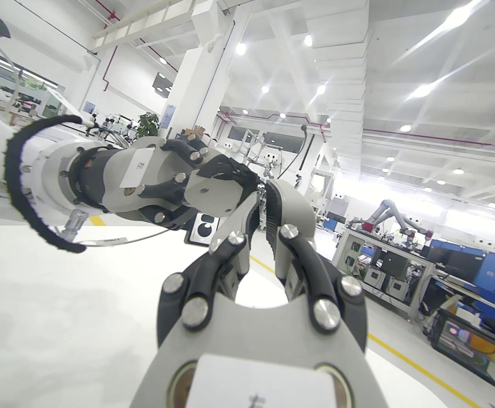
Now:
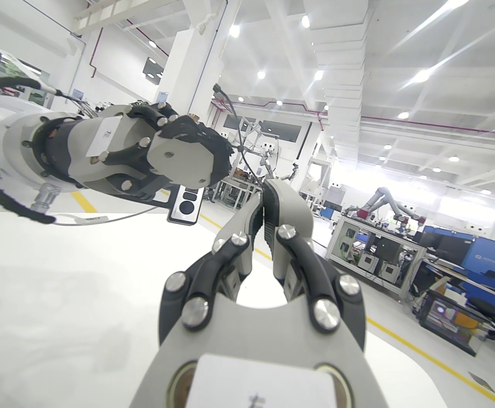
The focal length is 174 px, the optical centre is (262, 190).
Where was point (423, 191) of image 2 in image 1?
[428, 203]
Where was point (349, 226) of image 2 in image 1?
[354, 239]
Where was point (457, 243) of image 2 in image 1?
[467, 260]
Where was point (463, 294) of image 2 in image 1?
[477, 314]
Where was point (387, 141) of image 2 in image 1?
[390, 153]
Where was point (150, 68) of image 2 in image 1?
[159, 82]
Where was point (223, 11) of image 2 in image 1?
[231, 31]
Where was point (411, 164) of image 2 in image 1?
[415, 176]
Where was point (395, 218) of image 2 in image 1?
[401, 231]
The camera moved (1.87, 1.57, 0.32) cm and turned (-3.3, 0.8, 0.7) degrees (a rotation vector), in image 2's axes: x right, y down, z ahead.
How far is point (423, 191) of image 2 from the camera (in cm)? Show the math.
In image 1: (428, 203)
Lens distortion: small
With the camera's turn undone = (428, 203) rotated by (3.3, -0.8, -0.7) degrees = (423, 191)
Disparity in x = 423 - 423 = 0 px, too small to triangulate
Depth by eye ≈ 617.5 cm
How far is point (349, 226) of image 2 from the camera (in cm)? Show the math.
In image 1: (354, 239)
Lens distortion: small
With the camera's turn undone = (354, 239) rotated by (3.3, -0.8, -0.7) degrees = (350, 227)
Disparity in x = 350 - 349 = 1 px, too small to triangulate
Depth by eye ≈ 311.2 cm
